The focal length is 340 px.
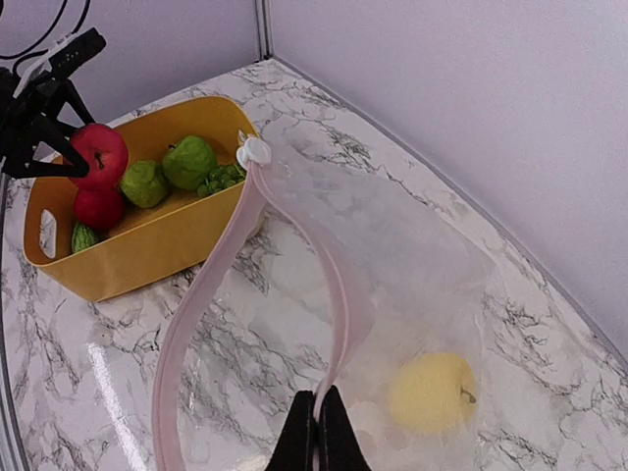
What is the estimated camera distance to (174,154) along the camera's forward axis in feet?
1.416

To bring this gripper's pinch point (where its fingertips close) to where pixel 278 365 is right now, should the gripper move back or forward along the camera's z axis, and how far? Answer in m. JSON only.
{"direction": "forward", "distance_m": 0.243}

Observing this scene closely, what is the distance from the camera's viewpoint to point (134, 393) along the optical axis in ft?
1.027

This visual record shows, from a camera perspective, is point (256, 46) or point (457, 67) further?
point (256, 46)

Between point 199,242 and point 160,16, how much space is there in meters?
0.591

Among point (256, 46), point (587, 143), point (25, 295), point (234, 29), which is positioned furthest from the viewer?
point (256, 46)

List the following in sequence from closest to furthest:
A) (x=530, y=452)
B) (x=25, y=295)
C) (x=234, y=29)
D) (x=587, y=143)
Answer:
(x=530, y=452), (x=587, y=143), (x=25, y=295), (x=234, y=29)

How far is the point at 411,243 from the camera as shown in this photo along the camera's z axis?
1.413 feet

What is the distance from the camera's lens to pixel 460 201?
1.542 ft

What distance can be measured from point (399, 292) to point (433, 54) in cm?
34.0

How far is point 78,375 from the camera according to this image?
320mm

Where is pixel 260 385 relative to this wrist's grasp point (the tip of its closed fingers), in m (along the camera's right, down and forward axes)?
(-0.048, 0.106, 0.232)

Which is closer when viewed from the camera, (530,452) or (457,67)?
(530,452)

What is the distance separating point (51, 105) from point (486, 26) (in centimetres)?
50.6

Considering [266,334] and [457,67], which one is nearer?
[266,334]

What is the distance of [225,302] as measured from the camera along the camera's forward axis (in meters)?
0.375

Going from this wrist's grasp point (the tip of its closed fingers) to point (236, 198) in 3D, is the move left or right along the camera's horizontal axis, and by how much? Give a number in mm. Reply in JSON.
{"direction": "left", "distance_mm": 72}

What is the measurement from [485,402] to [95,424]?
43.2 cm

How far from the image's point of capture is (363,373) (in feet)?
1.065

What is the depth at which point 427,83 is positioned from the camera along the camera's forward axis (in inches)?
18.22

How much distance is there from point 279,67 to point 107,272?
2.005 feet

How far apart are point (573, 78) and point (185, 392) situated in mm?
545

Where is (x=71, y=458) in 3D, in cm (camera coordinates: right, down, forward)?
(-26.6, 25.6, 25.8)

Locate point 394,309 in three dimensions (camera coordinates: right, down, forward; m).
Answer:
(0.102, 0.088, 0.372)

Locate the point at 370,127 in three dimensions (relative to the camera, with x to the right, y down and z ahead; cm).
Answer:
(11.5, -18.8, 57.7)

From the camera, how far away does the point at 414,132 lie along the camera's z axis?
0.538 metres

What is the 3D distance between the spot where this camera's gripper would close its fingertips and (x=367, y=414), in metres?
0.249
